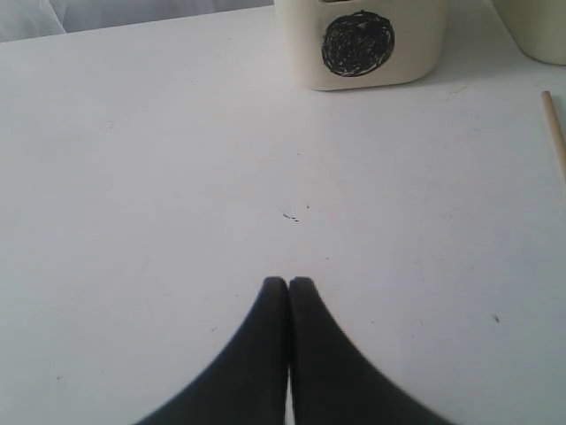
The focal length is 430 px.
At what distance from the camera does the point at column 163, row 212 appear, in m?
0.349 m
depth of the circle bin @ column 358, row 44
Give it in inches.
15.3 in
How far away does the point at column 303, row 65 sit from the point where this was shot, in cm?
42.2 cm
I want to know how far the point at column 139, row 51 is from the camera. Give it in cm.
61.2 cm
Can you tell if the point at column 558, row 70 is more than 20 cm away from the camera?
Yes
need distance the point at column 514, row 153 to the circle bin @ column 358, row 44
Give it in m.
0.158 m
